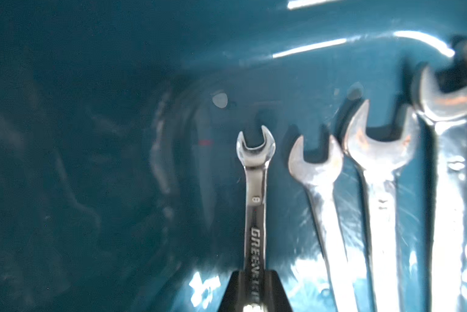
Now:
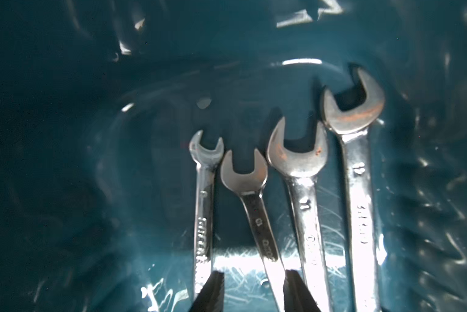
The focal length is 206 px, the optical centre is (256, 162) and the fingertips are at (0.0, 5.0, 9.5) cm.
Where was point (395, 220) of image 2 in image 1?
out of view
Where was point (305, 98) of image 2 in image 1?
[391, 78]
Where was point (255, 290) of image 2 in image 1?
[312, 297]
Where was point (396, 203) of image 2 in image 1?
out of view
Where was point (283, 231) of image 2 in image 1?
[349, 234]
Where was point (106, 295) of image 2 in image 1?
[157, 292]
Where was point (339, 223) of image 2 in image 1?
[416, 227]
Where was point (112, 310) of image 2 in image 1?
[162, 309]
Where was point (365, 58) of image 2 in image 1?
out of view
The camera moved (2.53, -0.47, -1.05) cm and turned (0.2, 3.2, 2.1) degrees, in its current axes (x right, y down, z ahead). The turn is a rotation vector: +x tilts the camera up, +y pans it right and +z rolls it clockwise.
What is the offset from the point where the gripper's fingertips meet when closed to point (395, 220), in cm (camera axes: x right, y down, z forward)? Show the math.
Match in image 1: out of view, so can't triangulate
Depth by eye ≈ 10.3 cm
Right of the camera ≈ 7.0 cm
Down from the camera ≈ 2.7 cm
Offset = (right, down, depth) - fingertips = (7.0, 2.7, 10.3) - (0.0, 5.0, 9.5) = (7.0, -2.3, 0.8) cm
Between the fingers? no
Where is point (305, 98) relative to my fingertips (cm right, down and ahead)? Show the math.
Match in image 1: (391, 78)
Lens distortion: small
Corrected for the turn = (391, 78) rotated by (-0.2, -3.2, -2.1) degrees = (372, 77)
Parallax in x = 372 - 305 = 67 px
Pixels from centre = 372 - 256 = 116 px
Depth = (focal length * move right - pixels from centre * move ahead) / parallax = (206 * 2.53 - 116 * (-1.05)) / 67 = (521.18 - (-121.8)) / 67 = 642.98 / 67 = 9.6 cm
Right of the camera ≈ 2.3 cm
Down from the camera ≈ -2.8 cm
Offset = (right, down, depth) - fingertips = (2.3, -2.8, 9.6) - (0.0, 5.0, 9.5) = (2.3, -7.8, 0.1) cm
Between the fingers? no
